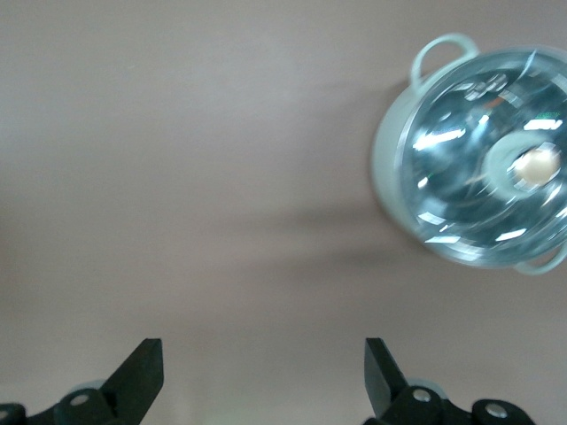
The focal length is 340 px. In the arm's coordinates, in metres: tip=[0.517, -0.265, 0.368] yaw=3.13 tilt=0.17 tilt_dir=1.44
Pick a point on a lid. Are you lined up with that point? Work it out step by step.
Lid: at (494, 108)
Going straight down, the gripper lands at: (284, 195)
Gap right in the image ≈ 0.243 m
Gap up in the image ≈ 0.119 m
Image right, in the arm's axes = (cos(yaw), sin(yaw)) = (cos(3.13), sin(3.13)) = (-1.000, 0.012)
Image up, in the arm's axes = (-sin(yaw), cos(yaw)) = (-0.012, -1.000)
Move = gap right · image right + gap up · image up = 0.243 · (-1.000, 0.012) + 0.119 · (-0.012, -1.000) = (-0.244, -0.116) m
Target = tip + move = (0.517, -0.265) + (-0.244, -0.116) = (0.273, -0.381) m
Length of the move = √((-0.244)² + (-0.116)²) = 0.270 m
Lined up (within 0.02 m)? 0.270 ≥ 0.02, so no
